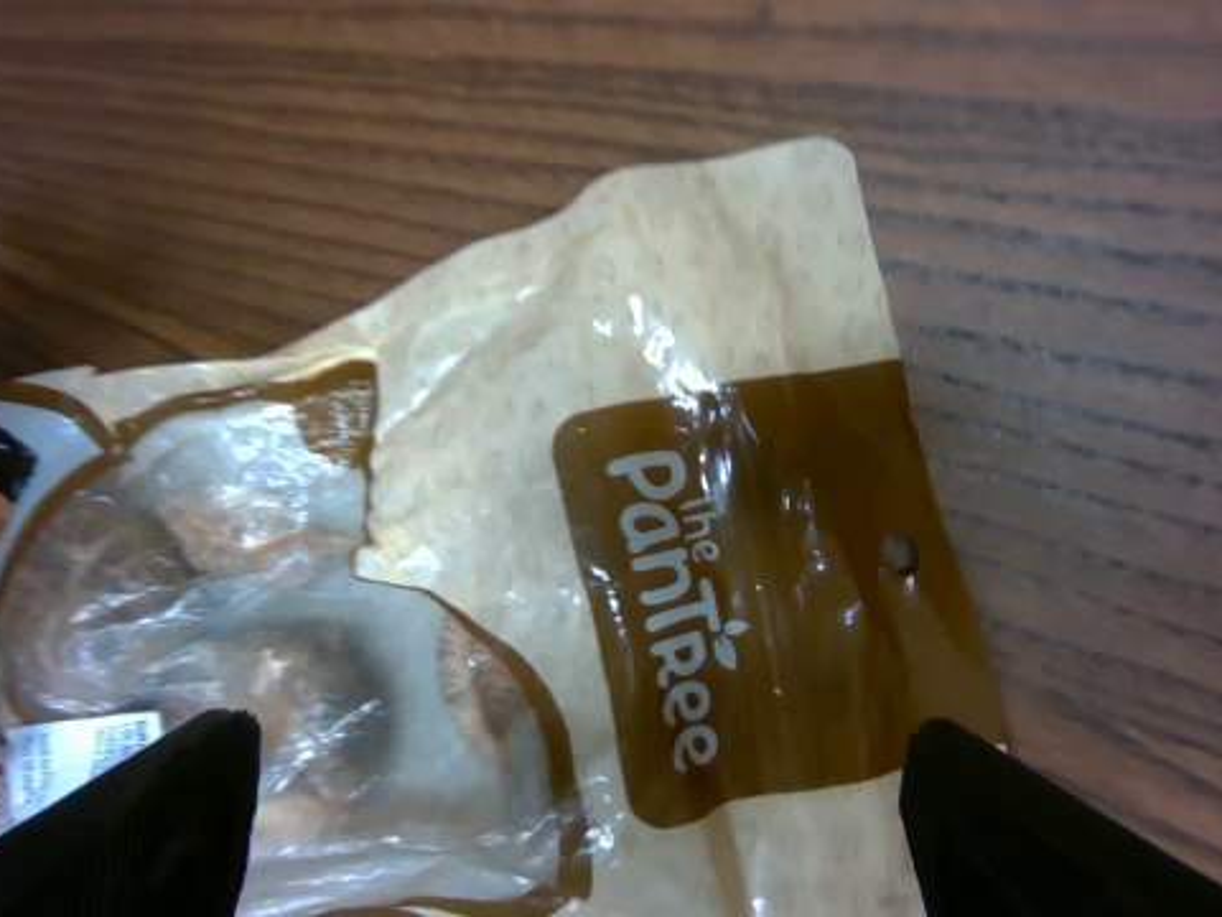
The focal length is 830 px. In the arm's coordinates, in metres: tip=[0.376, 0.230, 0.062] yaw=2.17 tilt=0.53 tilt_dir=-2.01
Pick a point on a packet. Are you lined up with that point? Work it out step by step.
Packet: pixel (518, 536)
Going straight down, the gripper lands at: (657, 677)
Gap right in the picture ≈ -0.024 m
Gap up in the picture ≈ 0.022 m
Picture right, in the arm's axes = (cos(yaw), sin(yaw)) = (cos(2.17), sin(2.17)) = (-0.564, 0.826)
Picture up, in the arm's axes = (-sin(yaw), cos(yaw)) = (-0.826, -0.564)
Move = gap right · picture right + gap up · picture up = -0.024 · (-0.564, 0.826) + 0.022 · (-0.826, -0.564) = (-0.005, -0.032) m
Goal = tip + move = (0.376, 0.230) + (-0.005, -0.032) = (0.371, 0.198) m
Length of the move = √((-0.005)² + (-0.032)²) = 0.032 m
Lined up (within 0.02 m)? 0.032 ≥ 0.02, so no
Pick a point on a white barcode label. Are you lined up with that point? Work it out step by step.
White barcode label: pixel (64, 752)
Going straight down, the gripper lands at: (657, 677)
Gap right in the picture ≈ -0.131 m
Gap up in the picture ≈ -0.028 m
Picture right, in the arm's axes = (cos(yaw), sin(yaw)) = (cos(2.17), sin(2.17)) = (-0.564, 0.826)
Picture up, in the arm's axes = (-sin(yaw), cos(yaw)) = (-0.826, -0.564)
Move = gap right · picture right + gap up · picture up = -0.131 · (-0.564, 0.826) + (-0.028) · (-0.826, -0.564) = (0.097, -0.092) m
Goal = tip + move = (0.376, 0.230) + (0.097, -0.092) = (0.473, 0.138) m
Length of the move = √(0.097² + (-0.092)²) = 0.134 m
Lined up (within 0.02 m)? 0.134 ≥ 0.02, so no
